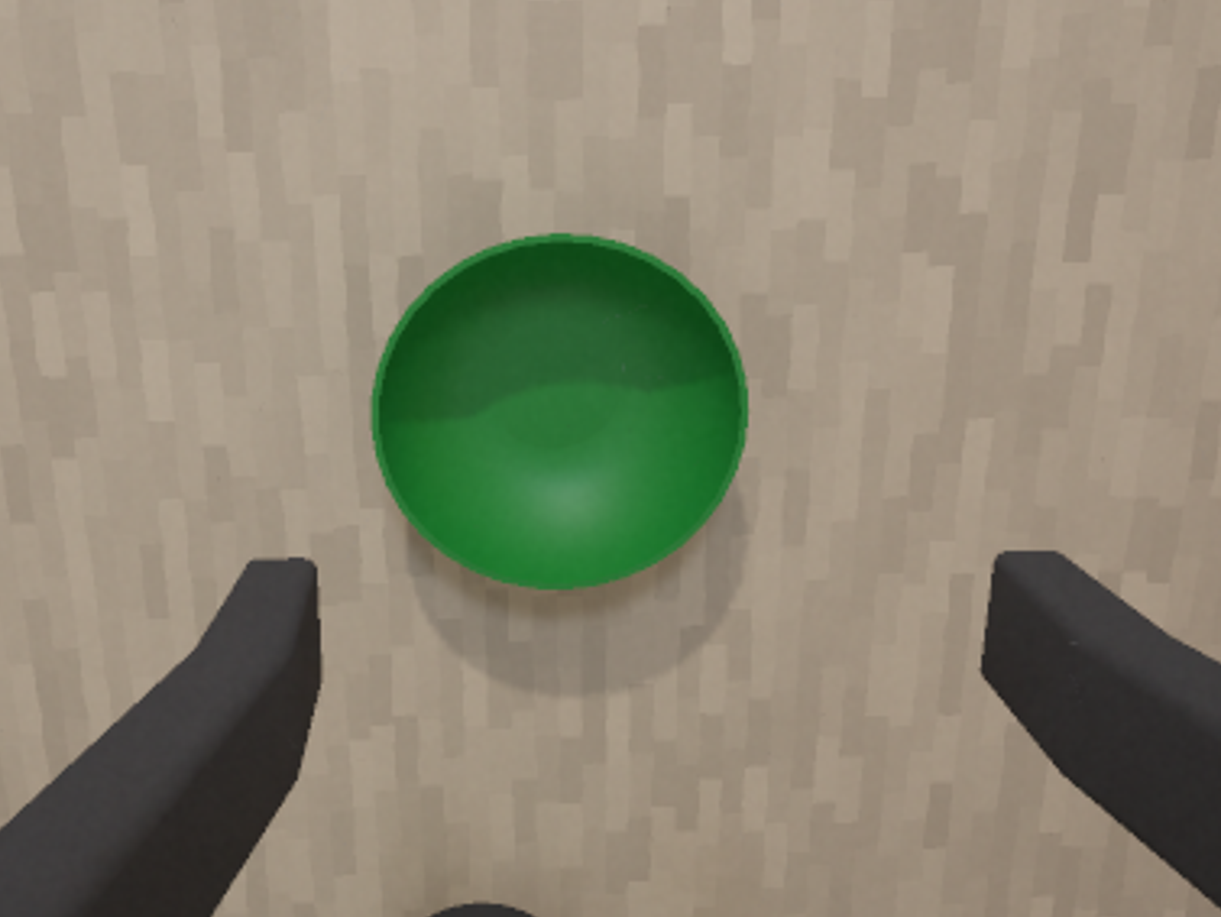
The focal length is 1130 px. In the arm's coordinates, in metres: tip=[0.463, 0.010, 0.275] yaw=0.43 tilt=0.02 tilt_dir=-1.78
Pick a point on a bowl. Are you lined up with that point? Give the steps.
Bowl: pixel (558, 413)
Spot straight below the gripper: (542, 211)
Error right in the image ≈ 0.008 m
Error up in the image ≈ -0.086 m
Image right, in the arm's axes = (cos(yaw), sin(yaw)) = (cos(0.43), sin(0.43)) = (0.909, 0.417)
Image up, in the arm's axes = (-sin(yaw), cos(yaw)) = (-0.417, 0.909)
Move = error right × image right + error up × image up = 0.008 × (0.909, 0.417) + (-0.086) × (-0.417, 0.909) = (0.043, -0.075) m
New position = tip + move = (0.463, 0.010) + (0.043, -0.075) = (0.506, -0.065) m
Distance to move = √(0.043² + (-0.075)²) = 0.086 m
Lined up (within 0.02 m)? 0.086 ≥ 0.02, so no
